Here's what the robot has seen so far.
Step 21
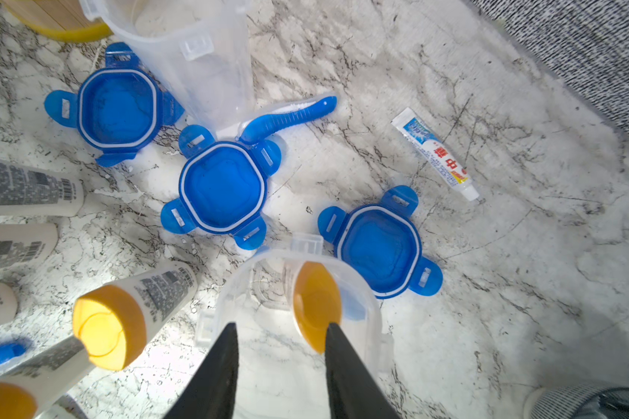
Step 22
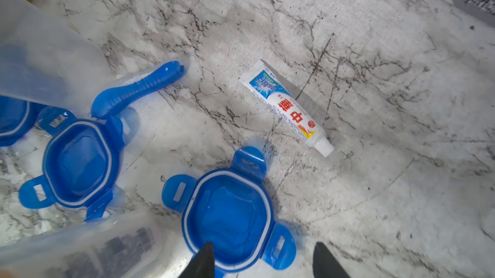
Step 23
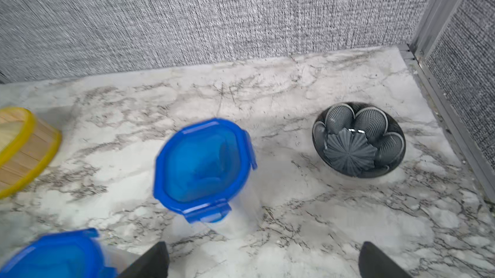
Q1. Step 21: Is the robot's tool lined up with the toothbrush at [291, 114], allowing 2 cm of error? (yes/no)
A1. No.

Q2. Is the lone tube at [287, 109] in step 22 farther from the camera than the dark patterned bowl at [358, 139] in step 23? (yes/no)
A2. No.

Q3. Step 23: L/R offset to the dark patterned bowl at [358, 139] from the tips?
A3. Right: 14.1 cm.

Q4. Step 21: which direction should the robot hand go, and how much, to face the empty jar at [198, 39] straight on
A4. Left: 4.4 cm, up: 9.8 cm.

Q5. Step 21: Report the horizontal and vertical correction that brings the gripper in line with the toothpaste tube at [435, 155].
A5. Right: 15.6 cm, up: 0.8 cm.

